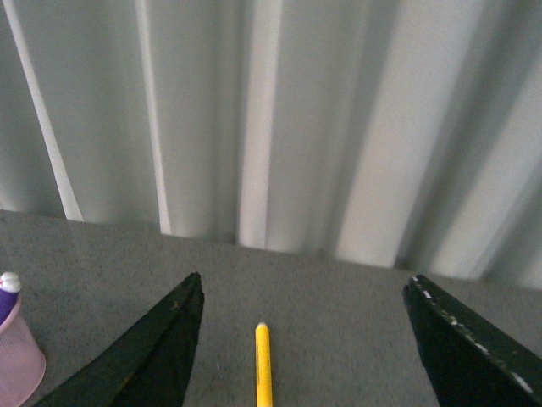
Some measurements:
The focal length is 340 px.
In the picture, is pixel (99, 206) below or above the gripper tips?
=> In the picture, pixel (99, 206) is above the gripper tips.
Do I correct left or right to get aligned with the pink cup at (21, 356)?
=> Left!
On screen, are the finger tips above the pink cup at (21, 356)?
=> Yes.
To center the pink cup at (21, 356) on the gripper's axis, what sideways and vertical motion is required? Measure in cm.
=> The gripper should go 22.6 centimeters left and 18.8 centimeters down.
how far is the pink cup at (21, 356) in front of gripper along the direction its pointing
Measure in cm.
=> Around 11.0 centimeters forward.
